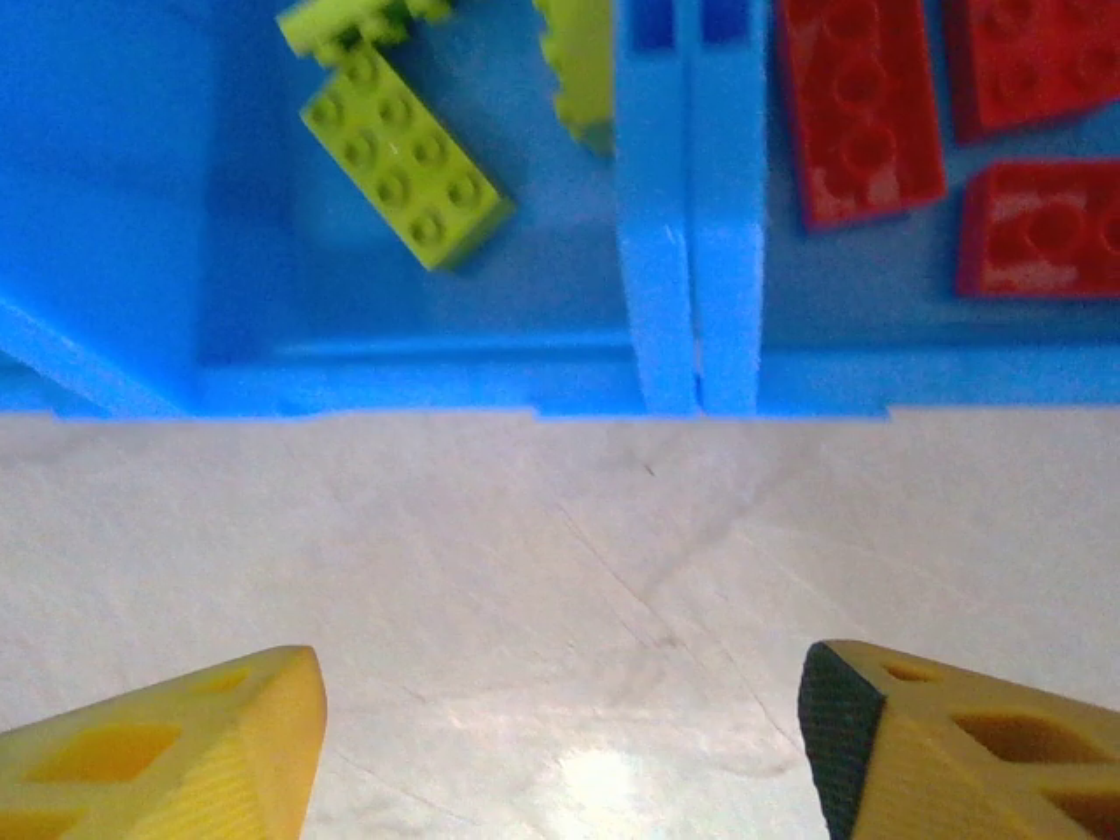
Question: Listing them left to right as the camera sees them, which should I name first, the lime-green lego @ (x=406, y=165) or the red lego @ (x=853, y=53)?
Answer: the lime-green lego

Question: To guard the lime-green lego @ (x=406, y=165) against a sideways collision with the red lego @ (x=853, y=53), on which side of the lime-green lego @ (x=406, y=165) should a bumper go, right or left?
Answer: right

